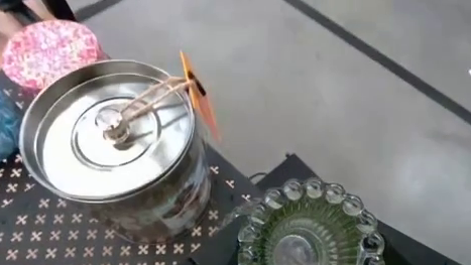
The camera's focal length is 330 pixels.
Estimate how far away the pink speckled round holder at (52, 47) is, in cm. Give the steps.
Physical size ≈ 6.0 cm
Edges: (5, 73), (89, 30)
Size in the image = √((89 - 5)² + (73 - 30)²) = 94 px
Distance = focal length · physical size / size in the image = 330 · 6.0 / 94 = 21.1 cm
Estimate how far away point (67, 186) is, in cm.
13.8
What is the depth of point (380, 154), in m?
1.369
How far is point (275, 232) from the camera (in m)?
0.091
